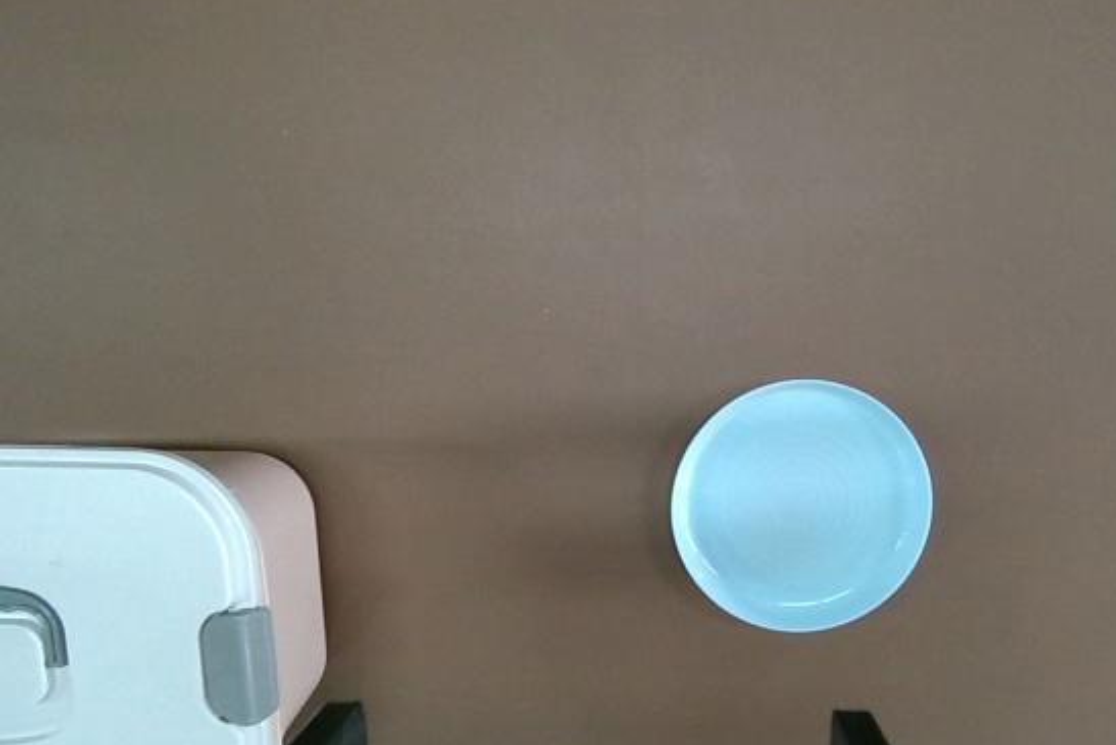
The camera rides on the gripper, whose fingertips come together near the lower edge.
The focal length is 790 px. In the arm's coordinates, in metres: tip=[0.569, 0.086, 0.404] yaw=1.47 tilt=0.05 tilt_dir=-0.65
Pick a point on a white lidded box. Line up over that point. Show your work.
White lidded box: at (123, 621)
Spot straight below the gripper: (650, 435)
Offset right in the image ≈ -0.287 m
Offset up in the image ≈ -0.076 m
Image right, in the arm's axes = (cos(yaw), sin(yaw)) = (cos(1.47), sin(1.47)) = (0.101, 0.995)
Image up, in the arm's axes = (-sin(yaw), cos(yaw)) = (-0.995, 0.101)
Move = offset right × image right + offset up × image up = -0.287 × (0.101, 0.995) + (-0.076) × (-0.995, 0.101) = (0.047, -0.293) m
New position = tip + move = (0.569, 0.086) + (0.047, -0.293) = (0.616, -0.207) m
Length of the move = √(0.047² + (-0.293)²) = 0.297 m
Lined up before moving (within 0.02 m)? 0.297 ≥ 0.02, so no
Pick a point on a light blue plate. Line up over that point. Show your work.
Light blue plate: at (804, 503)
Spot straight below the gripper: (650, 435)
Offset right in the image ≈ 0.112 m
Offset up in the image ≈ -0.051 m
Image right, in the arm's axes = (cos(yaw), sin(yaw)) = (cos(1.47), sin(1.47)) = (0.101, 0.995)
Image up, in the arm's axes = (-sin(yaw), cos(yaw)) = (-0.995, 0.101)
Move = offset right × image right + offset up × image up = 0.112 × (0.101, 0.995) + (-0.051) × (-0.995, 0.101) = (0.062, 0.106) m
New position = tip + move = (0.569, 0.086) + (0.062, 0.106) = (0.631, 0.192) m
Length of the move = √(0.062² + 0.106²) = 0.123 m
Lined up before moving (within 0.02 m)? 0.123 ≥ 0.02, so no
